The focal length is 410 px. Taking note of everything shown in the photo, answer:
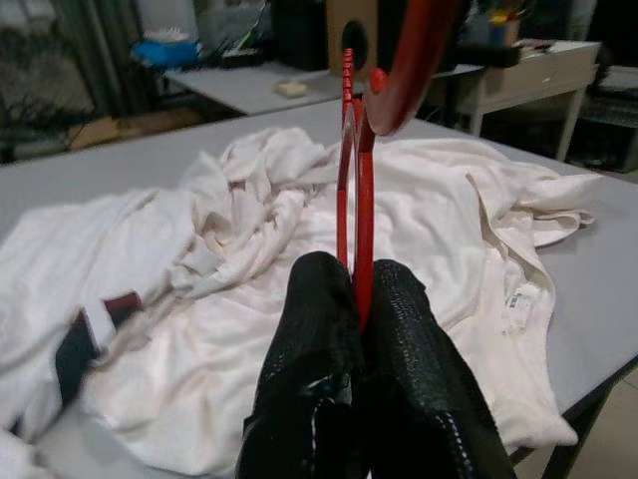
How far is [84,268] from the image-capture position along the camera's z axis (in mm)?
308

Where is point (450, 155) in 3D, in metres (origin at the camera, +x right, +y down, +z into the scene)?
(0.144, -0.091, 0.438)

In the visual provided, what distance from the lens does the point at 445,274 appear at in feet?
1.039

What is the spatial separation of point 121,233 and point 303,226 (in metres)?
0.159

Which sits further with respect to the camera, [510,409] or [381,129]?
[510,409]

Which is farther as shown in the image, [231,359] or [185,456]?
[231,359]

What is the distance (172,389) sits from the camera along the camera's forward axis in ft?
0.771

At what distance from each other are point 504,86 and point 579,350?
1.043 m

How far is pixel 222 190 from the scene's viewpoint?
417mm

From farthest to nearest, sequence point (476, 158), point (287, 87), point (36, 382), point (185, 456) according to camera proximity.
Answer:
point (287, 87) > point (476, 158) > point (36, 382) > point (185, 456)

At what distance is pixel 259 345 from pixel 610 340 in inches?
9.15

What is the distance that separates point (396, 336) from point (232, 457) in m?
0.182

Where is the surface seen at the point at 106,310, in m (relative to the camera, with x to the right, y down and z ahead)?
(-0.146, 0.050, 0.279)

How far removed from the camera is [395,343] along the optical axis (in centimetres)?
6.5

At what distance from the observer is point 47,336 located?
261 millimetres

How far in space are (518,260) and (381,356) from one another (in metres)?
0.309

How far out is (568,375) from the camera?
24.7cm

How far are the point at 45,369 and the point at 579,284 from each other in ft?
1.241

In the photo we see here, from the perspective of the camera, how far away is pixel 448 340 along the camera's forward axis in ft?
0.220

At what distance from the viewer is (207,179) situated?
432mm

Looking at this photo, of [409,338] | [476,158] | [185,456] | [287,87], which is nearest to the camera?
[409,338]

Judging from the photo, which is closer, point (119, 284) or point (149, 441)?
point (149, 441)

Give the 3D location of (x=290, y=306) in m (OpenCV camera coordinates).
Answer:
(-0.005, 0.012, 0.074)
